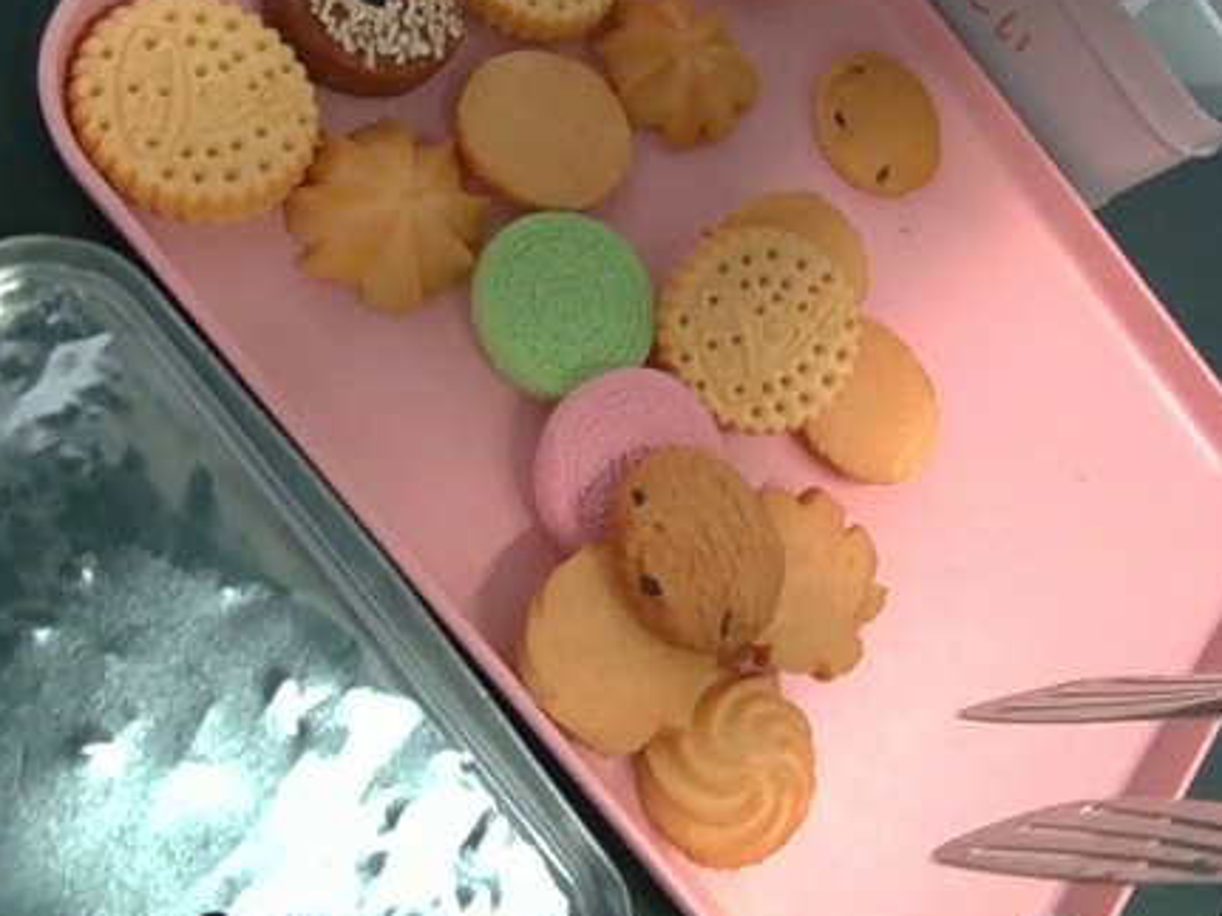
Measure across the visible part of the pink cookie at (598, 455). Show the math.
Real size ≈ 4.2 cm
Endpoints: (537, 499), (691, 389)
Size in the image = √((691 - 537)² + (499 - 389)²) = 189 px
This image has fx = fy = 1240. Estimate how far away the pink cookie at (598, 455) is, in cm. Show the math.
Depth = focal length · real size / size in the image = 1240 · 4.2 / 189 = 27.6 cm
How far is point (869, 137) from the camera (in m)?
0.332
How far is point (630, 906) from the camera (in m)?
0.251
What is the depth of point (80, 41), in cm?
24.2
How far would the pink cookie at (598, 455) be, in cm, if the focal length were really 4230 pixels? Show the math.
Depth = focal length · real size / size in the image = 4230 · 4.2 / 189 = 94.0 cm
